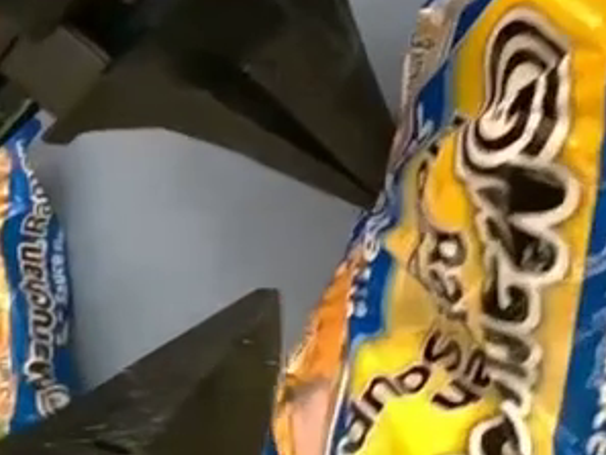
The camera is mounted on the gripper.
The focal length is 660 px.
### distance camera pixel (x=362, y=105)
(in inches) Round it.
About 6 in.

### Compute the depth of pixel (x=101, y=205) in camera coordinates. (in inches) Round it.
About 10 in.

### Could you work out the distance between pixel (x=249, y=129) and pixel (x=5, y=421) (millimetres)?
About 129 mm.

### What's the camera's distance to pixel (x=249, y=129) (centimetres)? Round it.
About 16 cm.

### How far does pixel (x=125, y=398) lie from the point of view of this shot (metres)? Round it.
About 0.07 m.

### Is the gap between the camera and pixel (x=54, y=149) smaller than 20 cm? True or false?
False.

